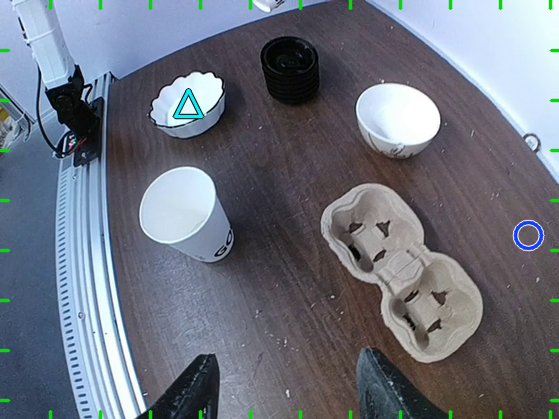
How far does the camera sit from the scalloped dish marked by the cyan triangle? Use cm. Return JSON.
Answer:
{"answer_cm": 50.3}
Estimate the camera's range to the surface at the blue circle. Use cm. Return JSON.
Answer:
{"answer_cm": 32.2}
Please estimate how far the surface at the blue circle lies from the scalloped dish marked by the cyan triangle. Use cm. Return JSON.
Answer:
{"answer_cm": 60.2}
